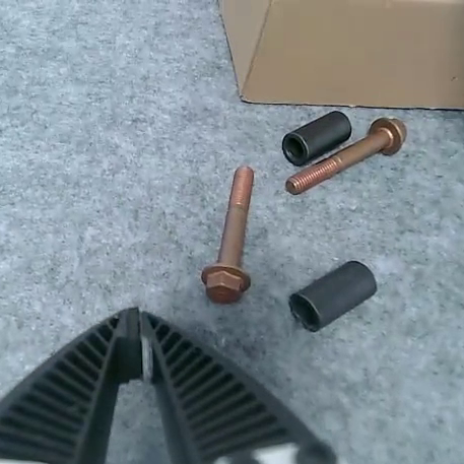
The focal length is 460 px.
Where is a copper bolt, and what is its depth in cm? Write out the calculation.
Pixel: (387, 132)
Edges: (299, 193), (404, 124)
Size in pixels = √((404 - 299)² + (193 - 124)²) = 126 px
Actual size ≈ 6.9 cm
Depth = focal length × actual size / size in pixels = 460 × 6.9 / 126 = 25.2 cm
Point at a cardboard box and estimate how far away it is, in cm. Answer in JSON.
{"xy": [365, 53], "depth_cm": 23.9}
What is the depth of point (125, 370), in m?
0.117
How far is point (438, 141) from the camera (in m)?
0.266
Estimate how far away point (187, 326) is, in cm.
19.2
